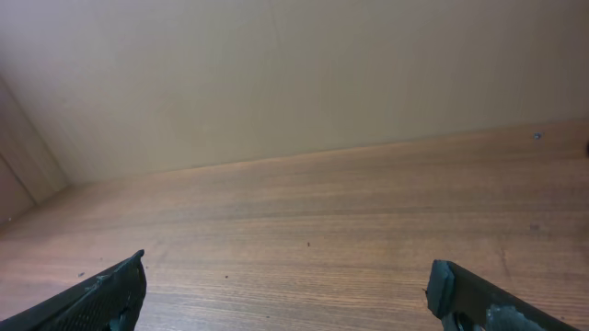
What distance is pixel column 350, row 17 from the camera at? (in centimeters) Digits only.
51.7
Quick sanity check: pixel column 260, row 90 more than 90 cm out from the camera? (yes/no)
No
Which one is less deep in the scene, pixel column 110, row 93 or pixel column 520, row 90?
pixel column 520, row 90
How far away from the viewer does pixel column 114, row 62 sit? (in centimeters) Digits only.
69.8
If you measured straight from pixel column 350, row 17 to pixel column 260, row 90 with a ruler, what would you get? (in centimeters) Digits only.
22.4
